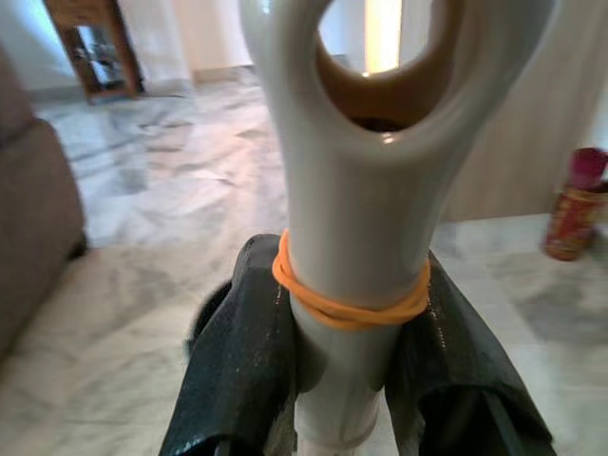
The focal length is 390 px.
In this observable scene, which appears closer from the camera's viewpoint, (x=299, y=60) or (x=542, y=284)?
(x=299, y=60)

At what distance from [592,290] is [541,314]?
161 mm

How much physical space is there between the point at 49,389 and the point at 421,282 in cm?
110.6

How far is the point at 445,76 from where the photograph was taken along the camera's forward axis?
0.057 m

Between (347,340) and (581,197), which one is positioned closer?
(347,340)

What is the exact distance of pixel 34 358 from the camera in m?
0.964

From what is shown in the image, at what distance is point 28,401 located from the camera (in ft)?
2.902

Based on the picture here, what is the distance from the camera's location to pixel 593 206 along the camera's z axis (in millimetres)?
933

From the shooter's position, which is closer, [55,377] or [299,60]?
[299,60]

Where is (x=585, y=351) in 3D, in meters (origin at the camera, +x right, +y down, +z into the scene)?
(0.617, 0.279, 0.855)

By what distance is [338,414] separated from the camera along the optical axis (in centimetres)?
7.8

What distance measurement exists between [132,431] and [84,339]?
11.99 inches

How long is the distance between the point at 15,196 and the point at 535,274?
4.292ft

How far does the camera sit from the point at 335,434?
8.5 cm

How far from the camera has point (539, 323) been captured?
907 millimetres

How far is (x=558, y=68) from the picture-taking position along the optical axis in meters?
0.941

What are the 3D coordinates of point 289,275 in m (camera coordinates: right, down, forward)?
(-0.003, 0.008, 0.064)

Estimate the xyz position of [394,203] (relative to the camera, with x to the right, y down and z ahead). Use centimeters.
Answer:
(1.4, -0.4, 6.1)

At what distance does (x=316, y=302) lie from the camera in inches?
2.43

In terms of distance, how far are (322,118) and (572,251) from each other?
3.903ft

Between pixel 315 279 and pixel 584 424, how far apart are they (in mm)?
985
